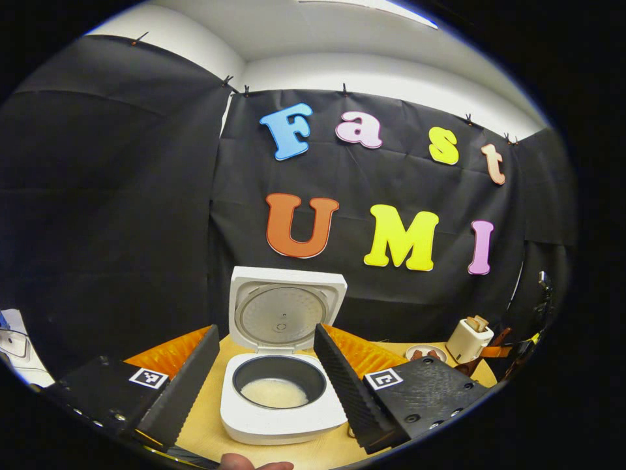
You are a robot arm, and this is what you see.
Estimate depth: the spot at (443, 198). Measure in cm. -> 81.3 centimetres.
what depth is the spot at (178, 223) at
Measure in cm. -> 69.5 centimetres.
Would you say the spot at (225, 232) lies more than 160 centimetres from where the camera is? -> No.
Report the depth value at the spot at (208, 181). Measure in cm. -> 80.6 centimetres.
